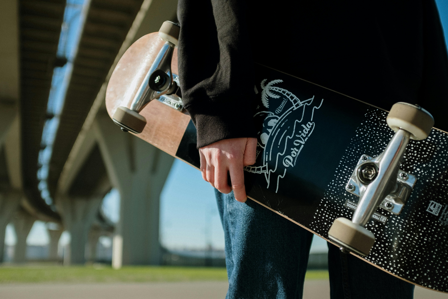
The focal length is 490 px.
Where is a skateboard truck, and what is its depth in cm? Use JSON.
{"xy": [382, 179], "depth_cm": 60.2}
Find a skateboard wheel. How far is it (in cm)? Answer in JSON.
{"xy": [351, 236], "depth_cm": 57.2}
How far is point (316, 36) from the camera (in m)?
0.746
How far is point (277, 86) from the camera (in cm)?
77.3
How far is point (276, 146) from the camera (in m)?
0.749
